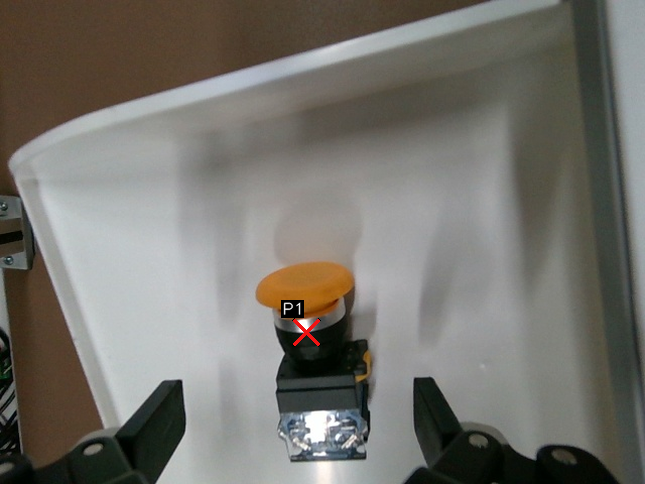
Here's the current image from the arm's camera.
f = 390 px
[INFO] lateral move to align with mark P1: 0.4 cm to the right.
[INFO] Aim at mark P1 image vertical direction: Up.
